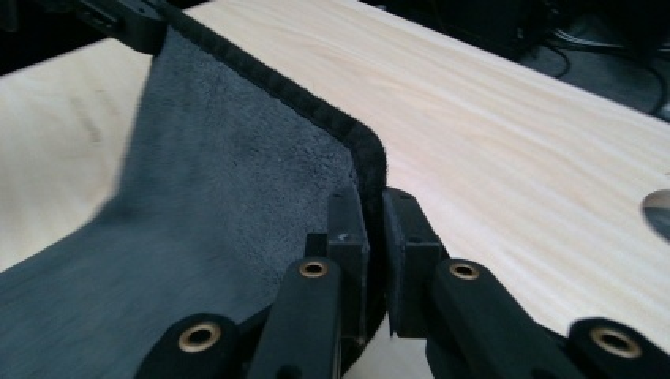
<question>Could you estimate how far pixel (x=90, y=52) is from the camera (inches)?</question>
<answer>15.8 inches</answer>
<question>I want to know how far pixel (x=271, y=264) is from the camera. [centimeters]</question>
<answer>17.7 centimeters</answer>
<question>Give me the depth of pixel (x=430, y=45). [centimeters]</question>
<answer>34.4 centimeters</answer>
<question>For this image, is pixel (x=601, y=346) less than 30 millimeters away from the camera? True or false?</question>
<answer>false</answer>
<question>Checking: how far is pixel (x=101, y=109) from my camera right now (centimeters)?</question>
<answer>32.2 centimeters</answer>
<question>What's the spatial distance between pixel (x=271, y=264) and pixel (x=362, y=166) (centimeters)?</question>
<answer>9.2 centimeters</answer>
